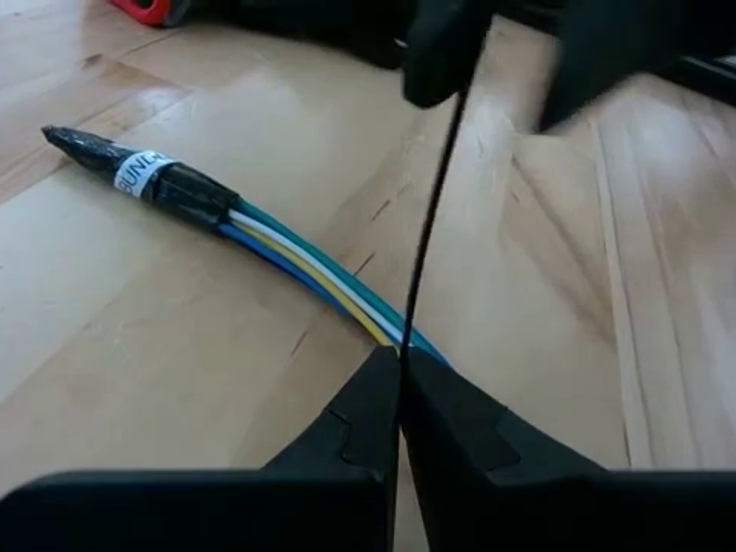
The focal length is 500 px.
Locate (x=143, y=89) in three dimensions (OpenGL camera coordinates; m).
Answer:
(-0.089, 0.074, -0.194)

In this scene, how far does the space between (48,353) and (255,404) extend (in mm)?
47

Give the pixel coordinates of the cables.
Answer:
[272,255]

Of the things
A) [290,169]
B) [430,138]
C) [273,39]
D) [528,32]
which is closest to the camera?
[290,169]

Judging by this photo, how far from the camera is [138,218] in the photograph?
144 millimetres

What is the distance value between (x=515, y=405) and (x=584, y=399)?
2.4 centimetres

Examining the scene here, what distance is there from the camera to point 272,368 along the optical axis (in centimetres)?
12.1

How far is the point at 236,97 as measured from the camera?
0.690 feet

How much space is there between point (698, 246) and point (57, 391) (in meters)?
0.26

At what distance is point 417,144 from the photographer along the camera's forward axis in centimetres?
22.4

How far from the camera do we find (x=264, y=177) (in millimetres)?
176

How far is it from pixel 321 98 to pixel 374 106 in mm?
27

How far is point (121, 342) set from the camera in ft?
0.38

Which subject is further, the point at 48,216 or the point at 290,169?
the point at 290,169

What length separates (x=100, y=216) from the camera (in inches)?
5.53

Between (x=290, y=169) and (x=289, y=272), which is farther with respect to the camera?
(x=290, y=169)

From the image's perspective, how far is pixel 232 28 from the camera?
259 mm

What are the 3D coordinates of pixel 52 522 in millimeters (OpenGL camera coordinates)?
(-22, -17, -34)
